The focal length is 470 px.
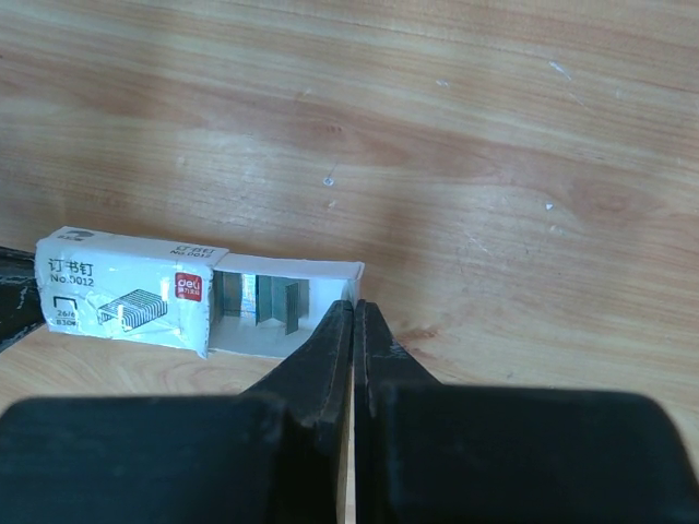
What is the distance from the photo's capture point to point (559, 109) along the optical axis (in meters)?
0.137

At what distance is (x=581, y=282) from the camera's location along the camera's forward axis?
0.150 metres

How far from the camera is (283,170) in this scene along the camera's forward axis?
148 millimetres

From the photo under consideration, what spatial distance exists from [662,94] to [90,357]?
0.207 m

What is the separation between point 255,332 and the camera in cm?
14.6

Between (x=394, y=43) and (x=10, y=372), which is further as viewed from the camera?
(x=10, y=372)

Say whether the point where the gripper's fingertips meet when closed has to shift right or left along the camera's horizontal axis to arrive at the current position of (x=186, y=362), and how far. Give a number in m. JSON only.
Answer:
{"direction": "left", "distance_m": 0.054}

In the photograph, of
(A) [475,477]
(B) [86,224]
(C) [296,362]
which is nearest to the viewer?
(A) [475,477]

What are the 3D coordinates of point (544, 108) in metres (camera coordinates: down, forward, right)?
(-0.045, 0.137, 0.058)

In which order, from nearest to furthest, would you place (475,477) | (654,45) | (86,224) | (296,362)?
(475,477) < (296,362) < (654,45) < (86,224)

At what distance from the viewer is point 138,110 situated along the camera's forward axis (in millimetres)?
146

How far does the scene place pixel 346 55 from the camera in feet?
0.451

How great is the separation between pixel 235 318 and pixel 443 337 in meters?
0.069

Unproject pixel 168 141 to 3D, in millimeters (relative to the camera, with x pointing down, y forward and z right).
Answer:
(-38, 148, -57)

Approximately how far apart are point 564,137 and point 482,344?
0.071 m

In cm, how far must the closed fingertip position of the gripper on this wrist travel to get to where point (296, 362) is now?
5.5

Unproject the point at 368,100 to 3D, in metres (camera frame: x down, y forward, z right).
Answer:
(-0.048, 0.140, 0.006)

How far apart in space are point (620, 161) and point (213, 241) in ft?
0.427

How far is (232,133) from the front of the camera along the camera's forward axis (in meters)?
0.146

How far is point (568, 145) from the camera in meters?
0.140

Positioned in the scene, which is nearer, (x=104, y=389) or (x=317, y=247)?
(x=317, y=247)

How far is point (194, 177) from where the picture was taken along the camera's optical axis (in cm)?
15.0

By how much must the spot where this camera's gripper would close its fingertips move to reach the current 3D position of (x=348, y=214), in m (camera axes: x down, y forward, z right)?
(-0.032, 0.001, 0.005)

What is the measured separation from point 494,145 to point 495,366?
0.242 feet

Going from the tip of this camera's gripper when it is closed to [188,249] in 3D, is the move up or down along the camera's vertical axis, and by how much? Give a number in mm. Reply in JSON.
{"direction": "up", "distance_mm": 21}

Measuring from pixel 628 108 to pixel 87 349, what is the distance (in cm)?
19.6
